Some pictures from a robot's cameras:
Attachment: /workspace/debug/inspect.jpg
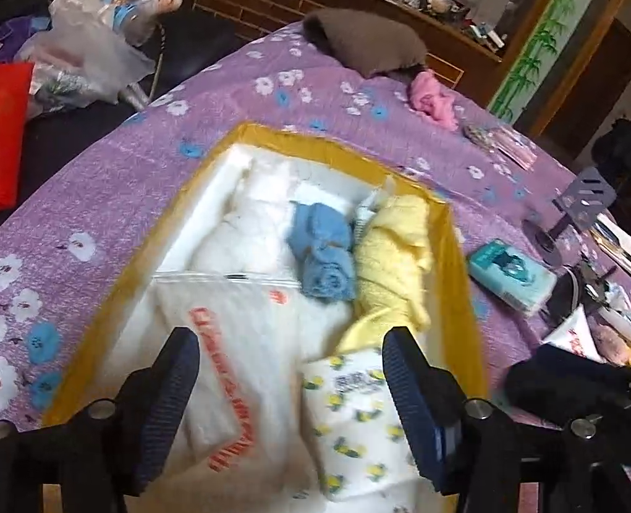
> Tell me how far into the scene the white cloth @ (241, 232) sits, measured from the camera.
The range from the camera to the white cloth @ (241, 232) is 212 mm.
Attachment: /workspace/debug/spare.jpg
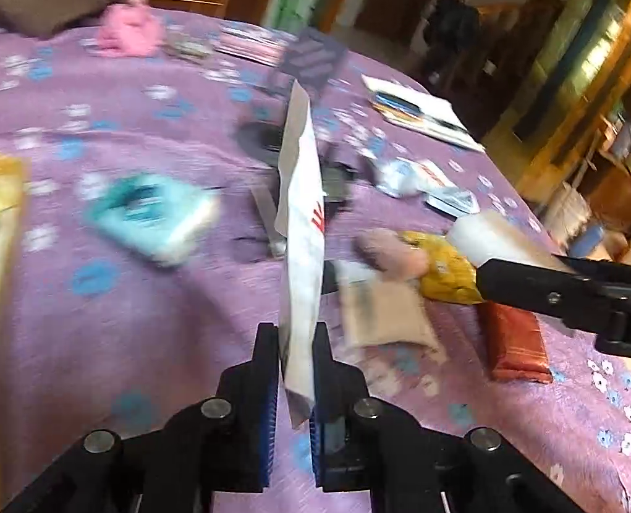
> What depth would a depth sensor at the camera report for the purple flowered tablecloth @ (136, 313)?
The depth of the purple flowered tablecloth @ (136, 313) is 202 mm.
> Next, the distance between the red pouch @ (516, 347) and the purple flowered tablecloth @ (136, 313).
The direct distance between the red pouch @ (516, 347) and the purple flowered tablecloth @ (136, 313) works out to 286 mm.
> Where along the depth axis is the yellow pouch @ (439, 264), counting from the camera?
From where the picture was taken, the yellow pouch @ (439, 264) is about 303 mm away.
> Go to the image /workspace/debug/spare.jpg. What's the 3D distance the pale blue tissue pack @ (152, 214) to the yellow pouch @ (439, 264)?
Taking depth into account, the pale blue tissue pack @ (152, 214) and the yellow pouch @ (439, 264) are 221 mm apart.
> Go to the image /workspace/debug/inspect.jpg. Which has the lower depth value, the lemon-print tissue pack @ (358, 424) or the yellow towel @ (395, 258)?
When the lemon-print tissue pack @ (358, 424) and the yellow towel @ (395, 258) are compared by distance to the camera, the closer is the lemon-print tissue pack.
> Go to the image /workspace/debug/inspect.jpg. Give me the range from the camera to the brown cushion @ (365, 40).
The brown cushion @ (365, 40) is at a depth of 527 mm.
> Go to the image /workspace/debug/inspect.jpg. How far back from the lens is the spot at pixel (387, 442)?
In camera coordinates, the spot at pixel (387, 442) has a depth of 166 mm.
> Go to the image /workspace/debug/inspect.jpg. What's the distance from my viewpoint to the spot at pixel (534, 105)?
Relative to the camera, the spot at pixel (534, 105) sits at a depth of 1236 mm.
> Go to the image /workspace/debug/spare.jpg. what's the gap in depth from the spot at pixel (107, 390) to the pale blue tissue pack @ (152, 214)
The range offset of the pale blue tissue pack @ (152, 214) beyond the spot at pixel (107, 390) is 47 mm.
